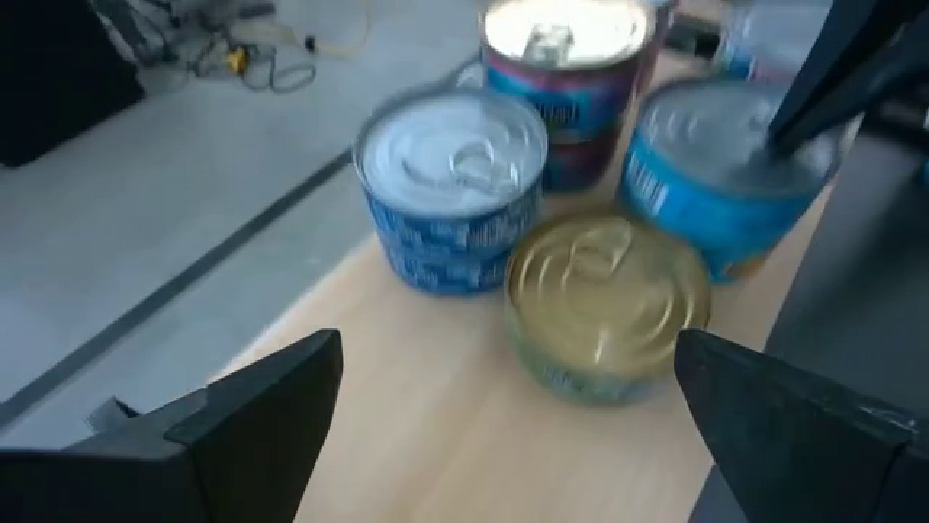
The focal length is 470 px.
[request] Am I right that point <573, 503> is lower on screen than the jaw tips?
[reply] yes
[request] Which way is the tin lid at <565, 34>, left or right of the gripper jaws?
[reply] right
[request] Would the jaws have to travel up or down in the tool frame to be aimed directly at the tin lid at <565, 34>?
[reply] up
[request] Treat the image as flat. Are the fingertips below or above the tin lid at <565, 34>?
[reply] below
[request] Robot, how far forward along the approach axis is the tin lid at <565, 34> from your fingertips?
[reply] 14.9 cm
